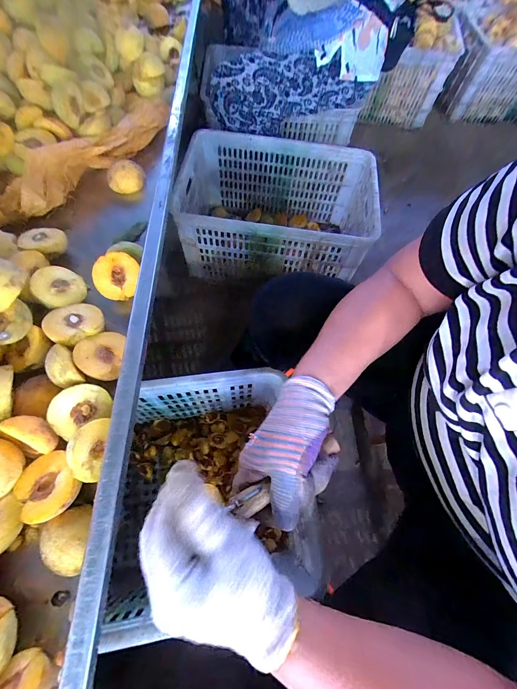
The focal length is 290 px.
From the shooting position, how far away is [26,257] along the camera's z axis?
0.41m

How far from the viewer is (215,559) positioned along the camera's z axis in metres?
0.19

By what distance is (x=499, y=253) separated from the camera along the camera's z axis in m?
0.22

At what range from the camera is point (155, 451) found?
707mm

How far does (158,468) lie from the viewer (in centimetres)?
70.4

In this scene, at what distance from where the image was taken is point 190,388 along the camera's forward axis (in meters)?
0.54

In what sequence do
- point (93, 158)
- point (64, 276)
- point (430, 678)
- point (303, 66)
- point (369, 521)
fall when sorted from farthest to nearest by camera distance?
point (303, 66)
point (369, 521)
point (93, 158)
point (64, 276)
point (430, 678)

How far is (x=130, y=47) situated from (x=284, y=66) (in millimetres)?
429

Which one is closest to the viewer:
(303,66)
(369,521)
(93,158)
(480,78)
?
(93,158)

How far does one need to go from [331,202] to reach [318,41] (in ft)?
1.35

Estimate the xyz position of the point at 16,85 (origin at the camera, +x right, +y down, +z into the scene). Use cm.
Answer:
(-45.2, -48.4, 53.6)

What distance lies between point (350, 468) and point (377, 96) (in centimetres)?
154.4

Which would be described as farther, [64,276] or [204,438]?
[204,438]

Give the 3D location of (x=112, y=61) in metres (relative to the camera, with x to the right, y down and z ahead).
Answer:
(-0.310, -0.601, 0.611)

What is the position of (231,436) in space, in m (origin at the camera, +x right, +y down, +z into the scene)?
(-0.068, 0.228, 0.714)

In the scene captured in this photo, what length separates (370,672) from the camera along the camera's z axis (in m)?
0.20

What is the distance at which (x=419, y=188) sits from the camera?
139.5cm

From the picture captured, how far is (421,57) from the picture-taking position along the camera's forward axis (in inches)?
47.20

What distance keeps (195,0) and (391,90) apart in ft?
2.92

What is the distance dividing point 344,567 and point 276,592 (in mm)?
573

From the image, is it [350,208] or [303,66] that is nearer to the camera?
[303,66]

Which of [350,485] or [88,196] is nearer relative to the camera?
[88,196]

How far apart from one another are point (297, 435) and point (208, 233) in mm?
649
